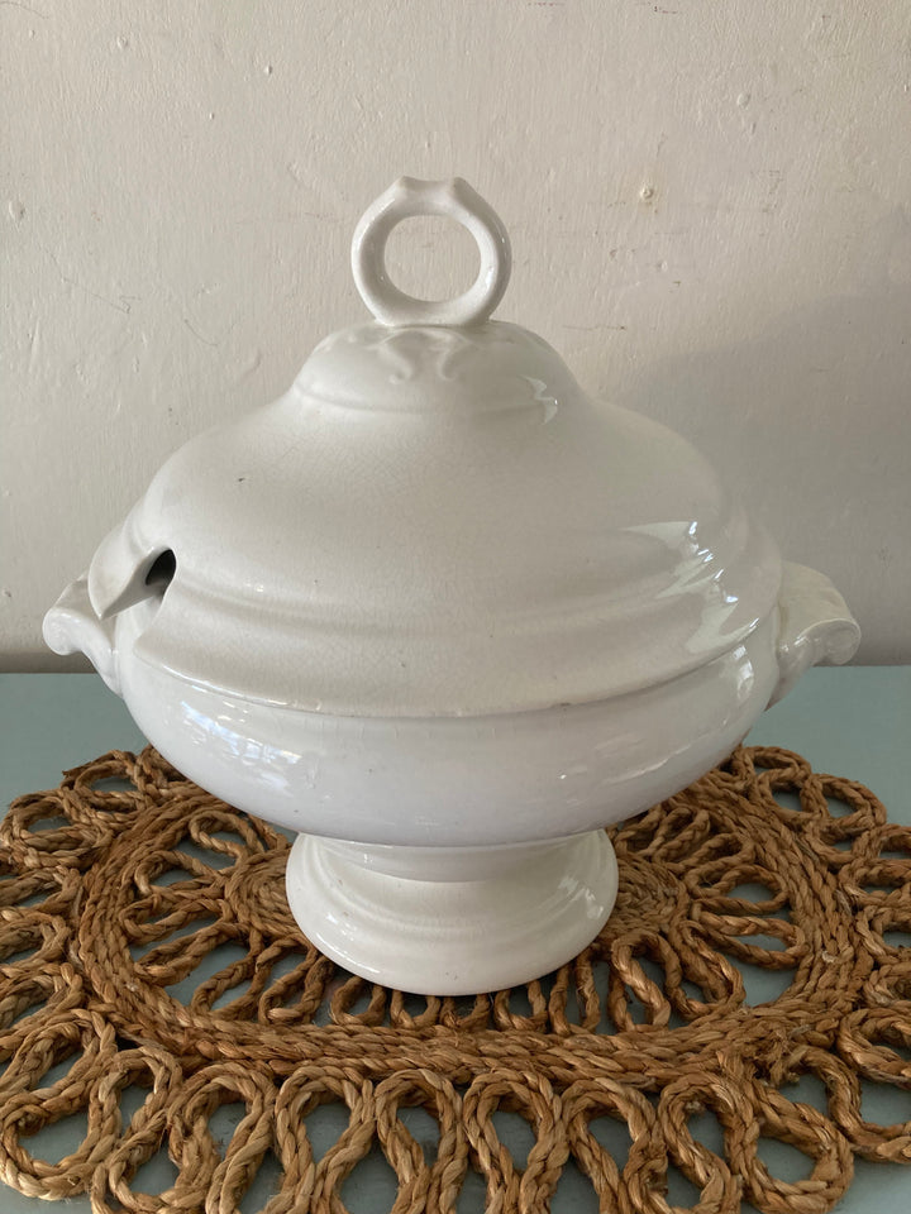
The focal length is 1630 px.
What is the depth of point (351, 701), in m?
0.56
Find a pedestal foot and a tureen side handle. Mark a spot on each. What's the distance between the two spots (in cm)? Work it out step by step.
Pedestal foot: at (452, 909), depth ~ 68.0 cm
Tureen side handle: at (811, 626), depth ~ 65.8 cm
Offset across the image ~ 18.8 cm
Depth offset = 68.0 - 65.8 = 2.2 cm
Total distance = sqrt(offset across the image**2 + depth offset**2) = sqrt(18.8**2 + 2.2**2) = 18.9 cm
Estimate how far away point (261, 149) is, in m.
0.83
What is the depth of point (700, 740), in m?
0.60
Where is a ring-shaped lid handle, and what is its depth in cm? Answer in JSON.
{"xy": [430, 204], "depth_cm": 62.8}
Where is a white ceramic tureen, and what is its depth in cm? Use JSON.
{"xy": [443, 626], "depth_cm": 56.8}
